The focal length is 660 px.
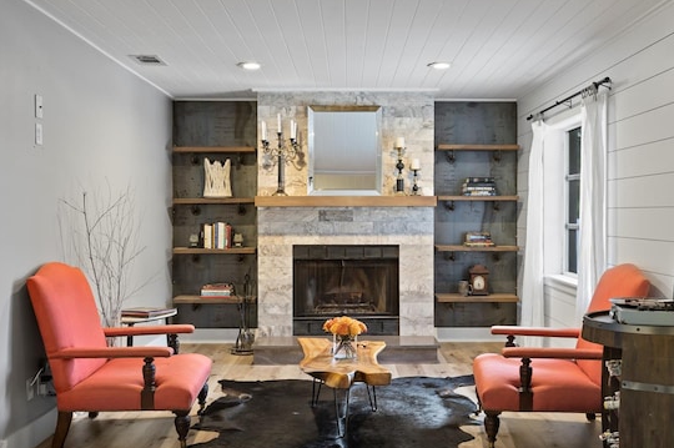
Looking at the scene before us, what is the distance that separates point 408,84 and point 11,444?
4228 mm

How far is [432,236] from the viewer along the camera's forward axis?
253 inches

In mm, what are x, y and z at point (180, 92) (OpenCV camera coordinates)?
(-1520, -1273, 6434)

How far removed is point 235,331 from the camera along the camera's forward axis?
6.80 meters

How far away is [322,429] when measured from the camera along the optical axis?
3949 mm

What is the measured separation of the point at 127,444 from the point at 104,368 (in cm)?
46

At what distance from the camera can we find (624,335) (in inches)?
108

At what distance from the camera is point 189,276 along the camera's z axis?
22.4 feet

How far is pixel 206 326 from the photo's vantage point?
6823 millimetres

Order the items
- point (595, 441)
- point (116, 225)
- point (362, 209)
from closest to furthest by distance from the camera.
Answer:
point (595, 441) → point (116, 225) → point (362, 209)

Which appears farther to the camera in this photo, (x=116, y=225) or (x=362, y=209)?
(x=362, y=209)

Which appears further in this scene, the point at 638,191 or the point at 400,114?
the point at 400,114

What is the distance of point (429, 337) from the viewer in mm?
6111

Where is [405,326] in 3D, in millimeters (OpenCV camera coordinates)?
(667, 1002, 6433)

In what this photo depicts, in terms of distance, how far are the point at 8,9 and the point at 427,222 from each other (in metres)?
4.09

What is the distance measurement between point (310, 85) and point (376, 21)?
214 centimetres

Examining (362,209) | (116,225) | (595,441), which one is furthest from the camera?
(362,209)

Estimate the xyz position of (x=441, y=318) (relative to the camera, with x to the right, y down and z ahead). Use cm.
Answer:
(108, 99, 682)

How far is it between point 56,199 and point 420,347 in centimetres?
325

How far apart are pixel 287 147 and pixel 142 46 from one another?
6.80ft

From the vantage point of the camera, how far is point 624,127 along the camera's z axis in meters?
4.05

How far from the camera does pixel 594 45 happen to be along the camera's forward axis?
4467 millimetres

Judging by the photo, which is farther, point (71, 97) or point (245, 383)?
point (245, 383)
